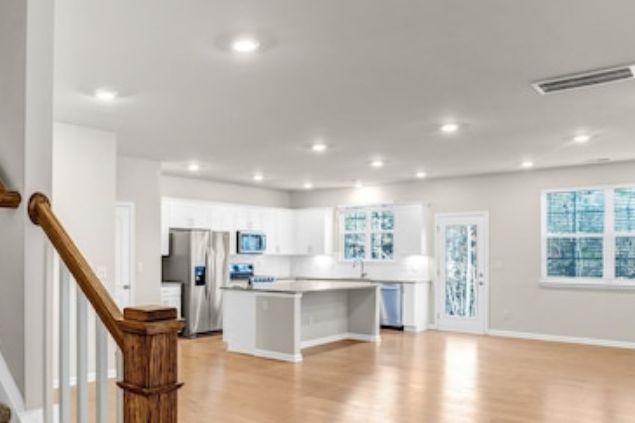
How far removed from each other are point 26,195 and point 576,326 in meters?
8.49

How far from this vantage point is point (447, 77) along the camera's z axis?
4.46 metres

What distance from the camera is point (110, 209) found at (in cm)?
577

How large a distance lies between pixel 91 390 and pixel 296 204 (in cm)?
729

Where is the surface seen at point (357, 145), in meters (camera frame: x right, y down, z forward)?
(0.43, -0.76, 6.94)

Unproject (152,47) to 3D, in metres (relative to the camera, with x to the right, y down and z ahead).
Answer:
(-1.07, -1.04, 3.62)

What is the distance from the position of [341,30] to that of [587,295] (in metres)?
6.81

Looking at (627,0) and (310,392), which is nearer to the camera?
(627,0)

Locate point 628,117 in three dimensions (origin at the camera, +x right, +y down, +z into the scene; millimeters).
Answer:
(2812, -829, 5891)

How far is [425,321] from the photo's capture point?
9968 millimetres

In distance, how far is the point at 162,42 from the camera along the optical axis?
3.55 meters

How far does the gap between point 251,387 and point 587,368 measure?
4.02 meters

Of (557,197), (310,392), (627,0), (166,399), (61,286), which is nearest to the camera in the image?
(166,399)

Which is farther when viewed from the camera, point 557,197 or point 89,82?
point 557,197

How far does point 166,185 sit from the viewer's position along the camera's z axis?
29.3ft

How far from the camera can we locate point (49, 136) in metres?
2.17

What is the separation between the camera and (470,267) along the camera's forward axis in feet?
32.3

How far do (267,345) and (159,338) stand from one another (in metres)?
5.61

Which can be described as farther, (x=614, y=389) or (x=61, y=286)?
(x=614, y=389)

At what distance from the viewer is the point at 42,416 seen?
1.94 m

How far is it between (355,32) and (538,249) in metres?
6.68

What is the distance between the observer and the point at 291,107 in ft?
16.8

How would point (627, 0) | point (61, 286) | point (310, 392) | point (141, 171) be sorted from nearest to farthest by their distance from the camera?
point (61, 286), point (627, 0), point (310, 392), point (141, 171)
